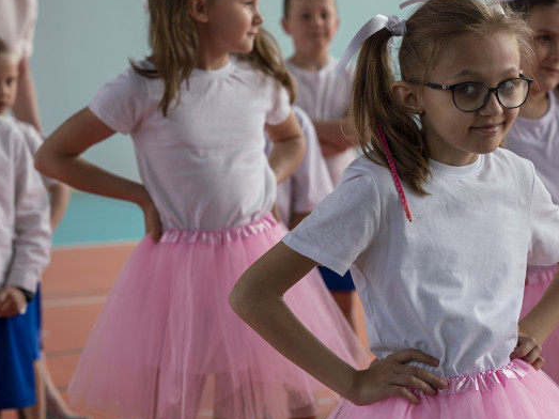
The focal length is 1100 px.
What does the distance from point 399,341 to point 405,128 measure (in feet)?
1.06

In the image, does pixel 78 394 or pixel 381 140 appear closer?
pixel 381 140

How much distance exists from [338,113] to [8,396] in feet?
5.53

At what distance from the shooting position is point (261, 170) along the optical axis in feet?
8.12

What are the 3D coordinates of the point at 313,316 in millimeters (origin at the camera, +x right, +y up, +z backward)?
(74, -232, -2380)

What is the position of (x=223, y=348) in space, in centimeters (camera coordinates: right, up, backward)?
(-11, -29, -227)

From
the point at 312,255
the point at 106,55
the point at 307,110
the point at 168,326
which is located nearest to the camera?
the point at 312,255

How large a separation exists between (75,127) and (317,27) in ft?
6.02

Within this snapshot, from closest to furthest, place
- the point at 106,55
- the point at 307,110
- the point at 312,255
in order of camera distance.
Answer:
the point at 312,255 → the point at 307,110 → the point at 106,55

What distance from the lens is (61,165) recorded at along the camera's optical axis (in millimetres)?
2475

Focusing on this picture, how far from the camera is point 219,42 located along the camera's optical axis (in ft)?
7.88

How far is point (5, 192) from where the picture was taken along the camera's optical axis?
3045 millimetres

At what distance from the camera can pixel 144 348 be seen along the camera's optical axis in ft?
7.65

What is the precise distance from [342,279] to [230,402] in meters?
1.45

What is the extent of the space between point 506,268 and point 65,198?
7.28ft

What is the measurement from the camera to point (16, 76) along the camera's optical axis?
12.1 ft

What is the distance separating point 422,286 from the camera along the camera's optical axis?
161 centimetres

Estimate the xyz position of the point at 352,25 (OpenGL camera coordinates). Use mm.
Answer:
(740, 1870, -11258)

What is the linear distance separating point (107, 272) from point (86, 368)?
4256 millimetres

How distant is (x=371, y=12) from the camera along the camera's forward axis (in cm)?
1134

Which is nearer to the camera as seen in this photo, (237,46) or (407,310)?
(407,310)

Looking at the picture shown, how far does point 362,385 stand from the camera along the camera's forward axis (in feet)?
5.29

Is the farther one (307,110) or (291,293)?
(307,110)
